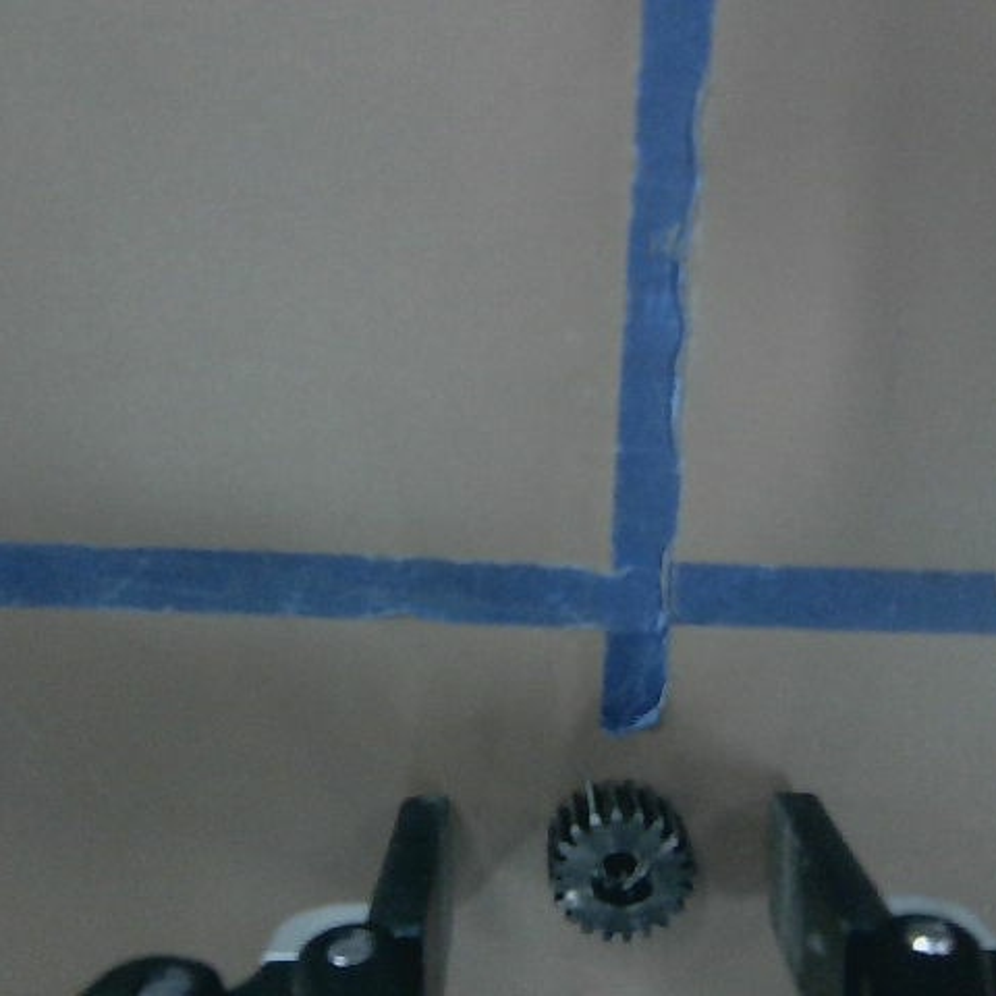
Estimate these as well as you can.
Operator: From where this photo was taken, how far away is the small black bearing gear at (x=621, y=855)?
Options: 12.1 in | 3.4 in | 1.8 in | 6.4 in
Robot: 6.4 in
Operator: gripper aperture needed for the small black bearing gear at (x=621, y=855)?
Options: 0.9 in | 0.5 in | 0.1 in | 0.2 in
Robot: 0.9 in
